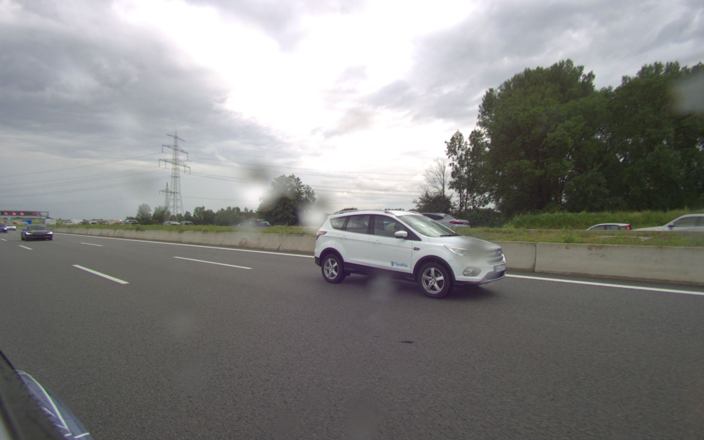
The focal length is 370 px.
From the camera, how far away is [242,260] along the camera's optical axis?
14149 mm

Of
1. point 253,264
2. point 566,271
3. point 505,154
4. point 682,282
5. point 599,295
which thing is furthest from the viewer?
point 505,154

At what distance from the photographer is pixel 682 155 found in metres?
58.6

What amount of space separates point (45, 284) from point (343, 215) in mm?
7652

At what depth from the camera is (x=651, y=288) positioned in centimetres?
769

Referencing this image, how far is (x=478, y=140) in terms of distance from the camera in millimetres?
64766

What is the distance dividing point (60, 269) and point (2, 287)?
379 centimetres

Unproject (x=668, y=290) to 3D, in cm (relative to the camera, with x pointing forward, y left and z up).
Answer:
(747, -626, -136)

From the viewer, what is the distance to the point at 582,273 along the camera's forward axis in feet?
31.2

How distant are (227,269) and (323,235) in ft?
14.9

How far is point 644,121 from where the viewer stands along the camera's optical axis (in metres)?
59.0

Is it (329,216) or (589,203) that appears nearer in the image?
(329,216)

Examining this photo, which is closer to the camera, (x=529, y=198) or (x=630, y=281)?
(x=630, y=281)

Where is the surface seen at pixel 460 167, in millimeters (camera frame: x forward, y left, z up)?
(62167, -17986, 8541)

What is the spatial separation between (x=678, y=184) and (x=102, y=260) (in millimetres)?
79683

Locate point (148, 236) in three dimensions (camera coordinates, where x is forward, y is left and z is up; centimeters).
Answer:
(3178, 1743, -135)

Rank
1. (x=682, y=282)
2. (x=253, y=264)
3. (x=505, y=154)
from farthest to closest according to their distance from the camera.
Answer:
1. (x=505, y=154)
2. (x=253, y=264)
3. (x=682, y=282)

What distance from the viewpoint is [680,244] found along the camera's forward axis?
9.23m

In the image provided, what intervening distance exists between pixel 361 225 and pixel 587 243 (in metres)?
6.20

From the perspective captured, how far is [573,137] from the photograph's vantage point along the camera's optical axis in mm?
66799

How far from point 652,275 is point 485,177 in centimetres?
5671

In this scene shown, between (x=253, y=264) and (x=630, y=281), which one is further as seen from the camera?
(x=253, y=264)

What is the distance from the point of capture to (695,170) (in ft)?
200
